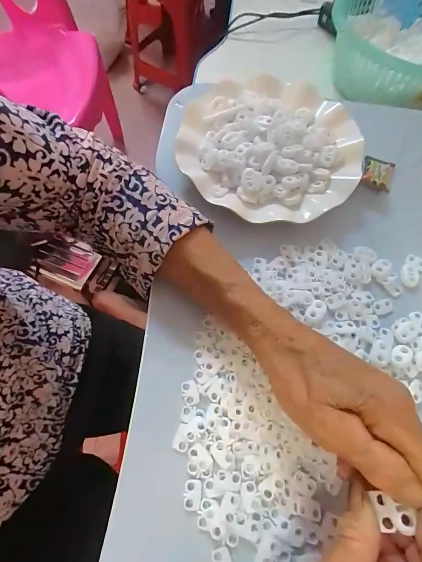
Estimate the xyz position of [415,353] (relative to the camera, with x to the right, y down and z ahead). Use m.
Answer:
(0.172, 0.061, 0.259)

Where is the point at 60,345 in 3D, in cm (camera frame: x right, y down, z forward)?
(-18.1, 7.7, 36.9)

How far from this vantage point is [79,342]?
1.297ft

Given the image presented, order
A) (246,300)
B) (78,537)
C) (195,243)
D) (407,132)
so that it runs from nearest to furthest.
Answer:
1. (246,300)
2. (195,243)
3. (407,132)
4. (78,537)

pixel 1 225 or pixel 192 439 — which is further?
pixel 1 225

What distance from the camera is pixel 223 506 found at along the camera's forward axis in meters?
0.211

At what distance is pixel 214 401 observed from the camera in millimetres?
238

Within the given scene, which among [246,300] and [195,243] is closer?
[246,300]

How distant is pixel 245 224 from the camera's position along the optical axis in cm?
28.6

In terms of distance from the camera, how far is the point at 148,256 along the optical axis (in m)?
0.245

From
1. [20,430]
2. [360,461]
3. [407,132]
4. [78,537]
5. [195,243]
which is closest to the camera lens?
[360,461]

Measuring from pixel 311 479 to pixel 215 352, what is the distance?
0.113 meters

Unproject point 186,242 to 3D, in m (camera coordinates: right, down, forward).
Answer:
(-0.019, -0.030, 0.235)

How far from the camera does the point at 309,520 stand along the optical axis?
0.690ft

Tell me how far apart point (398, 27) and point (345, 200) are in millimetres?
443

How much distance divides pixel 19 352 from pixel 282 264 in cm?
28.1

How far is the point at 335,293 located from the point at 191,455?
0.179 m

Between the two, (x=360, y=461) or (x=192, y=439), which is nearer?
(x=360, y=461)

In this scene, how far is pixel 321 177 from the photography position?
309 millimetres

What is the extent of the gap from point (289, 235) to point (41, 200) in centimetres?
21.0

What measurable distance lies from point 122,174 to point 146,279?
3.48 inches

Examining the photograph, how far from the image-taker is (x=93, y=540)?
403 millimetres

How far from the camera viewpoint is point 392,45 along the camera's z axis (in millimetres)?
471
